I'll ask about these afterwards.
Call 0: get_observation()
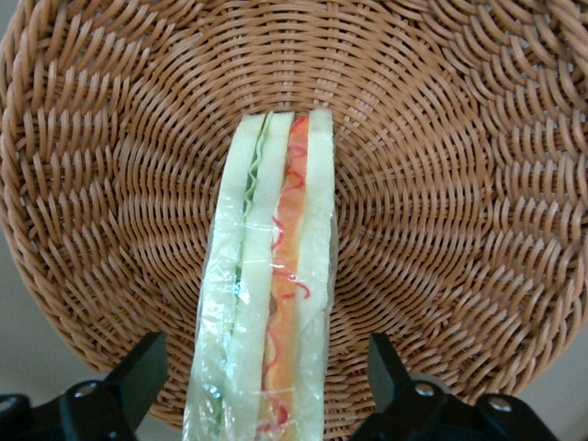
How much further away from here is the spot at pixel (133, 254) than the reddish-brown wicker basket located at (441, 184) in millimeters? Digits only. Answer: 36
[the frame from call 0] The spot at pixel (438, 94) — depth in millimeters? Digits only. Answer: 179
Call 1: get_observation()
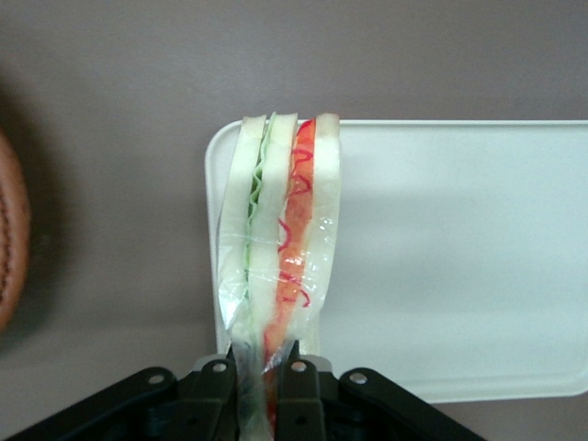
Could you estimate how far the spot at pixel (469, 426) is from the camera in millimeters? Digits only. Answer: 370
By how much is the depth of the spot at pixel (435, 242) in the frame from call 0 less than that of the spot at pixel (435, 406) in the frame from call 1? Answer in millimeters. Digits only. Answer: 159
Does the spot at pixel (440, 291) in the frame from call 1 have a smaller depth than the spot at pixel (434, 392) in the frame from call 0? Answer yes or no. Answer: No.
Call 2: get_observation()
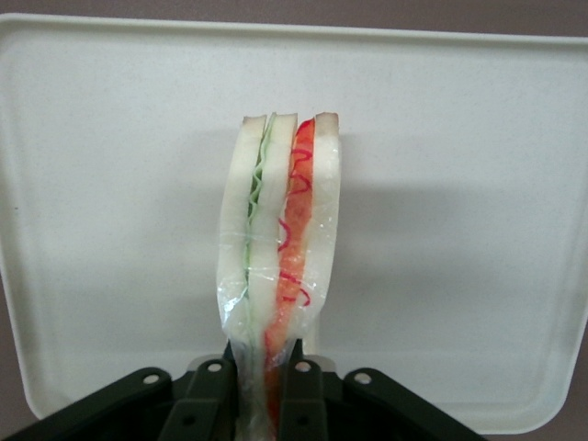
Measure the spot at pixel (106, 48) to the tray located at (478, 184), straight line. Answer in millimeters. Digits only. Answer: 233
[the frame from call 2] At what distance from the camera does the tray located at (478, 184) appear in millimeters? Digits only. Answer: 223
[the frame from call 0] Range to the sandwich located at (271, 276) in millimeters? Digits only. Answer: 137
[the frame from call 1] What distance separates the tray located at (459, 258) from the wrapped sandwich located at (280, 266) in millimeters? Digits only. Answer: 245
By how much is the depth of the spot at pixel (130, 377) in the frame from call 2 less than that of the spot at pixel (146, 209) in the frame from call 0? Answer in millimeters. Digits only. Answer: 105
